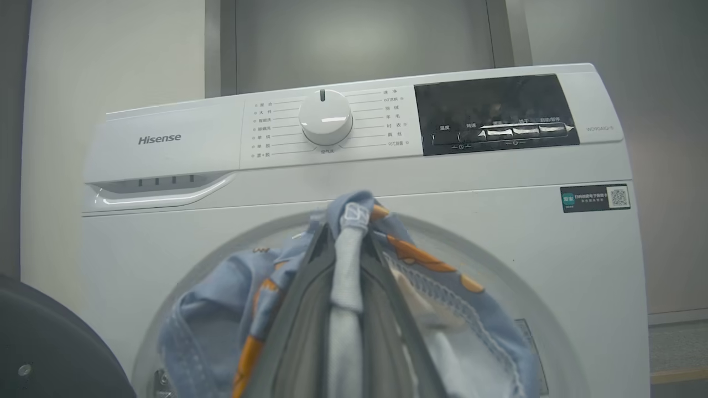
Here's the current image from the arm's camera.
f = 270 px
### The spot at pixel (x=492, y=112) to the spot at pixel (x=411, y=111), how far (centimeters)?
8.4 centimeters

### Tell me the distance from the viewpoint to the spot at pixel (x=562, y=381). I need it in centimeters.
24.5 centimeters

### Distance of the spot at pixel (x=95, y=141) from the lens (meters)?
0.302 meters

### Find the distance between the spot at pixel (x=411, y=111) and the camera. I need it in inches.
11.1 inches

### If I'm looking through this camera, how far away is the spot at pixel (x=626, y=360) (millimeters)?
228 millimeters

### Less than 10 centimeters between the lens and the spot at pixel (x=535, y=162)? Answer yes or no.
no

